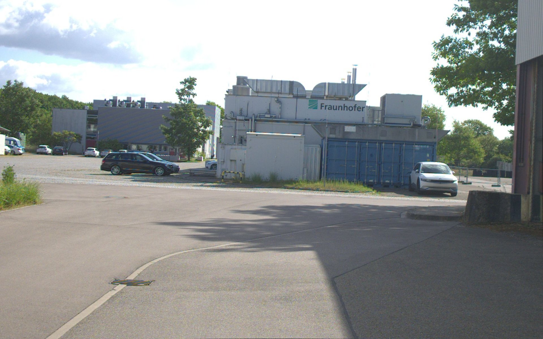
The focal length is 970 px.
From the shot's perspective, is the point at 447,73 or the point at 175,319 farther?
the point at 447,73

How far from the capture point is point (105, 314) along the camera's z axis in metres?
9.64

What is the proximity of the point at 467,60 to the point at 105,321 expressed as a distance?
27.2 meters

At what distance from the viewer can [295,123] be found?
58.3 metres

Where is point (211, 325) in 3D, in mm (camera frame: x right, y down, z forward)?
(-540, 1465, 8935)

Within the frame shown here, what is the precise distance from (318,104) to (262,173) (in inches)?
347

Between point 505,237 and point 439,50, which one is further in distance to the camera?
point 439,50

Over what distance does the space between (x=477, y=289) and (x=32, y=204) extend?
14093mm

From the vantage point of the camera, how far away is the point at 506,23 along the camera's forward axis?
105ft

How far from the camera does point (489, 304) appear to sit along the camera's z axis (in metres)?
10.4

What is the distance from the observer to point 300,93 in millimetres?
64763

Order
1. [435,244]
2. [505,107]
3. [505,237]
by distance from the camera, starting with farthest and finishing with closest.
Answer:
1. [505,107]
2. [505,237]
3. [435,244]

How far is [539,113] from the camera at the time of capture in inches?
928

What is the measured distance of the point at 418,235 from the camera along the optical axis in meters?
19.7

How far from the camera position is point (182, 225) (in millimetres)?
20122

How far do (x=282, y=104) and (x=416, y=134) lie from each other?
9.89 m

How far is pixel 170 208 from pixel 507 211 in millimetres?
8484

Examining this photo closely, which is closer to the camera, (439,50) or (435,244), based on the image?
(435,244)

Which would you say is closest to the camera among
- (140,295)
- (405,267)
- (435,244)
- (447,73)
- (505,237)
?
(140,295)

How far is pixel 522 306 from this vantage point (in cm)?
1024

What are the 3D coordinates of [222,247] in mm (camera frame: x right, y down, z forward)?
(-808, 1398, 16667)

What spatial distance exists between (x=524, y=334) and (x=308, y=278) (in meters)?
4.00

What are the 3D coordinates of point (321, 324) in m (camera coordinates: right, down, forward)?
(0.48, 1.46, 8.97)
